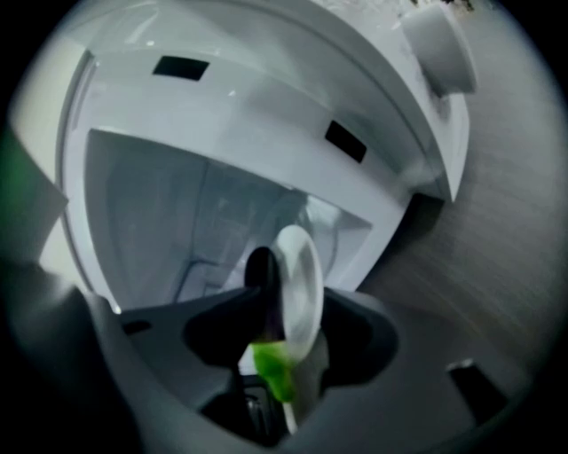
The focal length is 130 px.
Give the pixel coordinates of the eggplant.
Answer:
(261,282)

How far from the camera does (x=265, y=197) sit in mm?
299

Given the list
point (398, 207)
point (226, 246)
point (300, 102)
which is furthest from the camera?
point (226, 246)

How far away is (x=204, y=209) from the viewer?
10.91 inches

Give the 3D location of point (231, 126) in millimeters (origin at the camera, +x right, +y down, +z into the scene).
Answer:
(-19, -35, 39)

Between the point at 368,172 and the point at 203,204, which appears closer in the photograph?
the point at 368,172

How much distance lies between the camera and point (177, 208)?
0.208 meters

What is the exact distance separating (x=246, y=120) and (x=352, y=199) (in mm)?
58

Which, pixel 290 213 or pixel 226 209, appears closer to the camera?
pixel 290 213

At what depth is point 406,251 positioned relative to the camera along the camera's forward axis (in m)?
0.081

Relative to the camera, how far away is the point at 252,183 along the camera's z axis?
0.280m

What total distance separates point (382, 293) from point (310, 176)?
11.0 centimetres

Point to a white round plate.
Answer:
[301, 265]

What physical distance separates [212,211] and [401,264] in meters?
0.334

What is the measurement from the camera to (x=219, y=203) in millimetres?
283

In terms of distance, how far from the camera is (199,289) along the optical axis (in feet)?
0.851

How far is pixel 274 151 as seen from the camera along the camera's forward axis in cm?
4.6

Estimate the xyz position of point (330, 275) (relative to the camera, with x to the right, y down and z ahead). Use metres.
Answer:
(0.033, 0.038, 0.094)

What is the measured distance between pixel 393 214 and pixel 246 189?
0.272 meters
